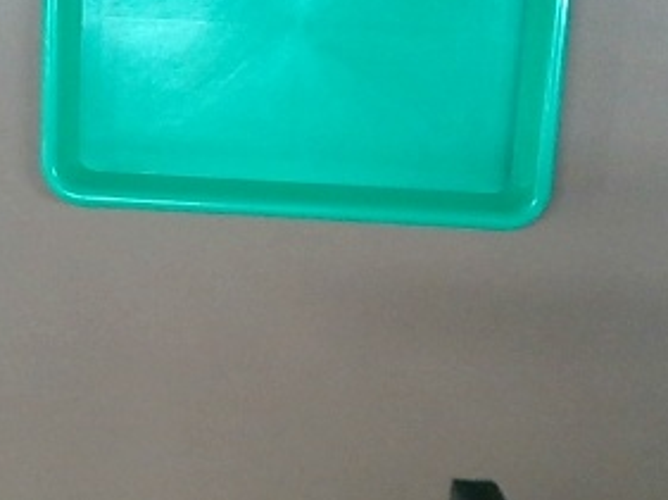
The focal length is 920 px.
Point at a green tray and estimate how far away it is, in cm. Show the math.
Position in the image: (312, 17)
Edges: (43, 13), (566, 30)
Size in pixels = sqrt((566 - 43)^2 + (30 - 13)^2) = 523 px
Physical size: about 33.9 cm
Depth = focal length * physical size / size in pixels = 920 * 33.9 / 523 = 59.6 cm
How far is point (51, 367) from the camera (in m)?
0.667
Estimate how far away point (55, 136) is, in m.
0.621
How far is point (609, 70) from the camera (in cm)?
61.2
